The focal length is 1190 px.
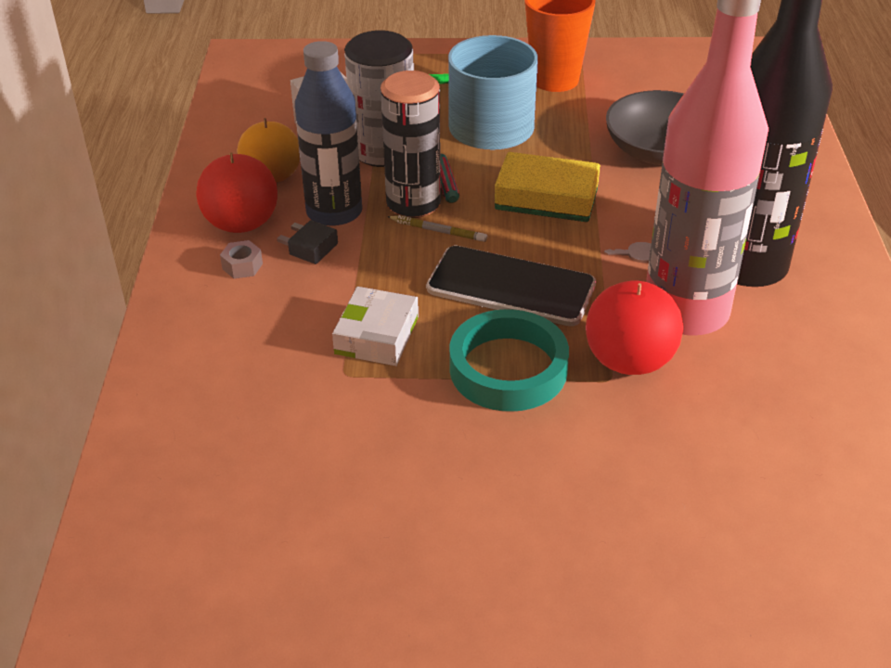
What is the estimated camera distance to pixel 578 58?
1290mm

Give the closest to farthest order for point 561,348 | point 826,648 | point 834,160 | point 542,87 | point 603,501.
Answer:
point 826,648, point 603,501, point 561,348, point 834,160, point 542,87

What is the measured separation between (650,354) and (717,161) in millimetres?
158

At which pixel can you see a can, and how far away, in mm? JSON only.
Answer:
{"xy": [411, 143], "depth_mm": 1079}

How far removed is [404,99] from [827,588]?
0.54 metres

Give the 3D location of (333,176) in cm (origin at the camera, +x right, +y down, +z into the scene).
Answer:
(-10.3, -14.5, 109.6)

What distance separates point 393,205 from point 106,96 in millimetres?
1785

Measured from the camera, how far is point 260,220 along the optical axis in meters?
1.10

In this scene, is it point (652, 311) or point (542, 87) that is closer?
point (652, 311)

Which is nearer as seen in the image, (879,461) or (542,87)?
(879,461)

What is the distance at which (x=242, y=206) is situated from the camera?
1.08 meters

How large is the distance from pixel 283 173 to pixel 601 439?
438 millimetres

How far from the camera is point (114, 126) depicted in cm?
261.4

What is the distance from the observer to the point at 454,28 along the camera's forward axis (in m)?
2.94

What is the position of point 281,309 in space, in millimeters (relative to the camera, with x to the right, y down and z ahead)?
(-144, -22, 1043)

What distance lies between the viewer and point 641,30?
115.14 inches

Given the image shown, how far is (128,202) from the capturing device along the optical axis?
2402mm

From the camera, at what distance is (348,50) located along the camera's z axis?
3.736 ft

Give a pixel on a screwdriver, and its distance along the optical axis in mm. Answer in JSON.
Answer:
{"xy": [448, 181], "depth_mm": 1161}
